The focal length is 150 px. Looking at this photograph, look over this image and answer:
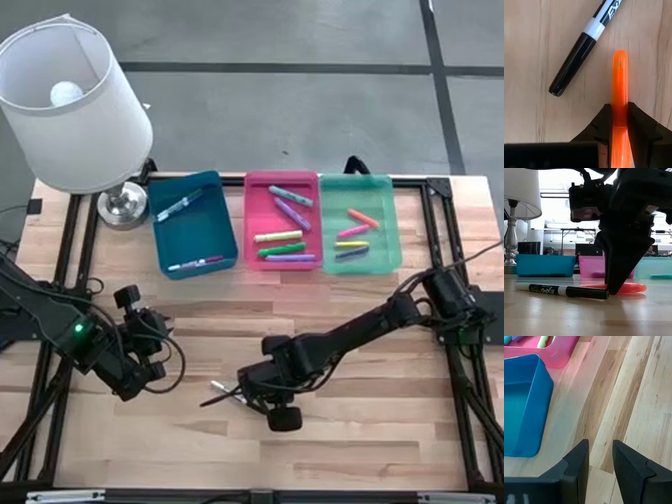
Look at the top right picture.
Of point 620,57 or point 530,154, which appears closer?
point 530,154

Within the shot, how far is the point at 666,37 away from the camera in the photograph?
0.225 ft

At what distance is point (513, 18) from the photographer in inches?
3.16

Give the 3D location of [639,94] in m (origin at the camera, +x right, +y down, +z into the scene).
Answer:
(0.027, 0.005, 0.077)

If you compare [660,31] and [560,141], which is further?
[560,141]

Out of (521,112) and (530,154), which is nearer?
(530,154)

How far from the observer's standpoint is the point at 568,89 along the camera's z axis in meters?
0.083

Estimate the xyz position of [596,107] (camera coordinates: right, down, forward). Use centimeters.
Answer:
(0.5, 1.3, 8.0)

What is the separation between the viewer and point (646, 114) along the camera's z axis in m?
0.072

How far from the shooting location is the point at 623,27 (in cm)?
7.1

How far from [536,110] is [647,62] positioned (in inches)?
2.55

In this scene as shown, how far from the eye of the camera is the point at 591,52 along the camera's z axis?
0.078 m

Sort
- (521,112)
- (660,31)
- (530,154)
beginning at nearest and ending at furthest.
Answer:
(530,154) → (660,31) → (521,112)

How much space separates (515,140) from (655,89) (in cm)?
8.6

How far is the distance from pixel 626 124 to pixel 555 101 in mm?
40

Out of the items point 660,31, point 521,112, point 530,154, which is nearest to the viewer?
point 530,154

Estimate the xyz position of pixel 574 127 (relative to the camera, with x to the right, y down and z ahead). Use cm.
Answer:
(-0.7, 2.3, 8.3)

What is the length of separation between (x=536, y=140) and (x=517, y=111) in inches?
0.80

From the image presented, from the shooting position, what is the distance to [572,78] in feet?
0.263

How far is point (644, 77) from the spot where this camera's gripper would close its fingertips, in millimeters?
39

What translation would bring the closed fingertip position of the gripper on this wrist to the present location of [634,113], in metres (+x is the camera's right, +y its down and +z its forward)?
(-0.001, -0.003, -0.033)

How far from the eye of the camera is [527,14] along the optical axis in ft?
0.258

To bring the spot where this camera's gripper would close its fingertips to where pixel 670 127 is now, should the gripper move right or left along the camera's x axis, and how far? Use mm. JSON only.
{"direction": "right", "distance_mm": 21}

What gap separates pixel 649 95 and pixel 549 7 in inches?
2.64

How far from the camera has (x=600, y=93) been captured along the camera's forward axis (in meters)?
0.079

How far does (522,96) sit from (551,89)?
0.72 inches
